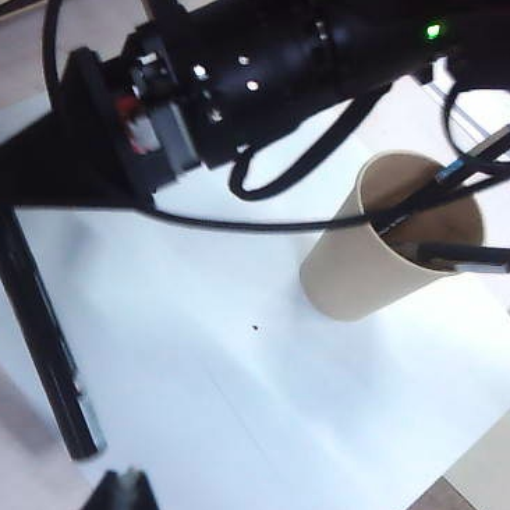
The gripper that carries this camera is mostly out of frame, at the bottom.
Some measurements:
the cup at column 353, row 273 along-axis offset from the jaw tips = 22.8 cm
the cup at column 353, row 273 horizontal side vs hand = Right
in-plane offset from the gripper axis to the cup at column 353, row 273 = 9.6 cm to the right; 10.4 cm down
